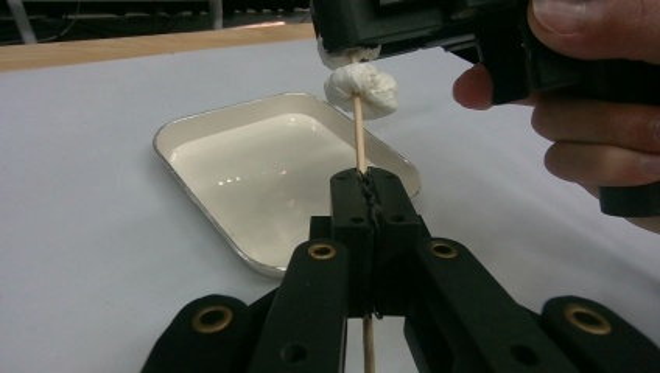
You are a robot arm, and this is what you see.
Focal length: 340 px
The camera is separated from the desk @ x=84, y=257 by 6.9 inches.
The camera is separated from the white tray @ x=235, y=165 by 9.7 inches.
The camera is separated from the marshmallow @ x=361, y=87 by 5.1 inches.
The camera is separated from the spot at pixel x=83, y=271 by 6.7 inches.
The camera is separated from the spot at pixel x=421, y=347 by 2.8 inches.
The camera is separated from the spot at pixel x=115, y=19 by 66.6 inches.
